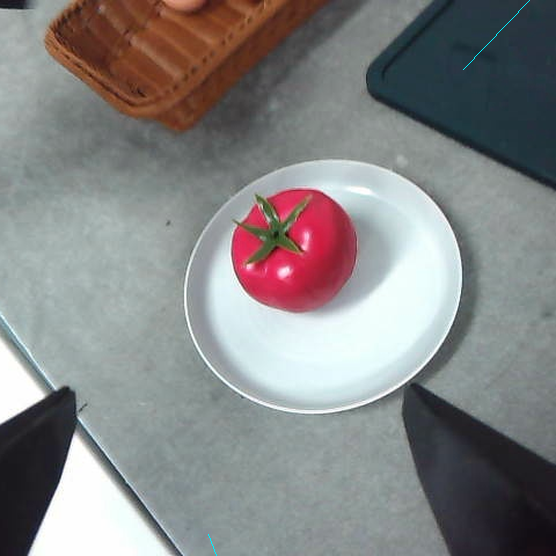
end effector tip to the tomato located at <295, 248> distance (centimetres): 19
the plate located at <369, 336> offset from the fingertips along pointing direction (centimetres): 20
